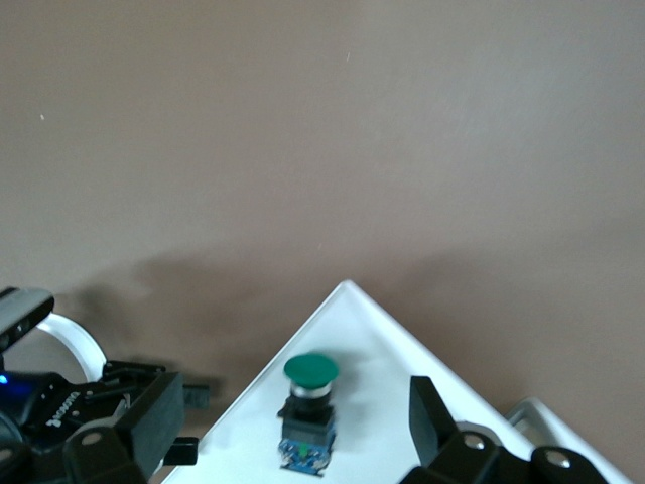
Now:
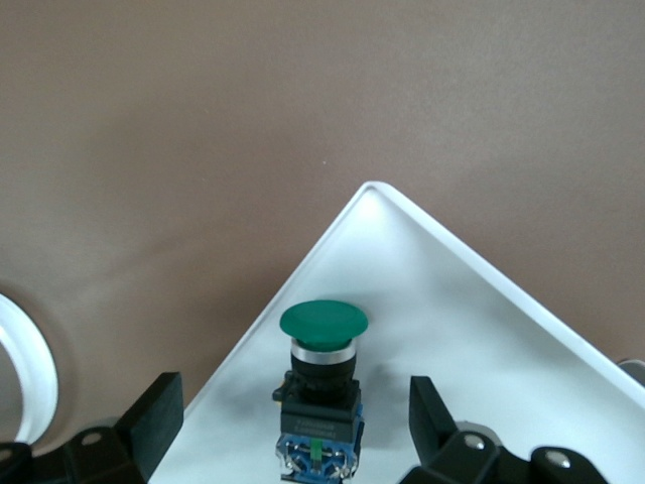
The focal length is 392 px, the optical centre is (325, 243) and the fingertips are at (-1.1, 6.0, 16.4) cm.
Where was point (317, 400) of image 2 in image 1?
[305, 418]
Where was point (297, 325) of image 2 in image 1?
[294, 371]
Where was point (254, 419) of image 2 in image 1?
[263, 430]
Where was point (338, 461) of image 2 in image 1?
[316, 457]
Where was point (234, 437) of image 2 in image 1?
[249, 440]
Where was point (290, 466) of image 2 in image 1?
[286, 459]
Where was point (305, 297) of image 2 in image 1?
[300, 352]
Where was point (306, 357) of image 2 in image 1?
[300, 392]
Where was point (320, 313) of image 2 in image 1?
[309, 364]
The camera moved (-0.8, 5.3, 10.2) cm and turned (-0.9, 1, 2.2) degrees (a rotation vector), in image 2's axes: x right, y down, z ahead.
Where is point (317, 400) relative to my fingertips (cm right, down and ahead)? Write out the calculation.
Match in image 1: (305, 418)
Lens distortion: small, but the point shifts too little to triangulate reliably
Depth ≈ 17.6 cm
Right of the camera = (x - centre x) * depth / focal length = (317 - 325) * 17.6 / 392 = -0.4 cm
Down from the camera = (y - centre y) * depth / focal length = (400 - 243) * 17.6 / 392 = 7.0 cm
From the fingertips = (right, down, depth) - fingertips = (-0.4, 7.0, 17.6) - (-1.1, 6.0, 16.4) = (0.7, 1.0, 1.2) cm
Between the fingers? maybe
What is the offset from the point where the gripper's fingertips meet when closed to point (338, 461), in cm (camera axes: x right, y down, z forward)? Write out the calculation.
Match in image 1: (316, 457)
Lens distortion: small, but the point shifts too little to triangulate reliably
Depth ≈ 17.8 cm
Right of the camera = (x - centre x) * depth / focal length = (338 - 325) * 17.8 / 392 = 0.6 cm
Down from the camera = (y - centre y) * depth / focal length = (461 - 243) * 17.8 / 392 = 9.9 cm
From the fingertips = (right, down, depth) - fingertips = (0.6, 9.9, 17.8) - (-1.1, 6.0, 16.4) = (1.7, 3.9, 1.4) cm
Between the fingers? no
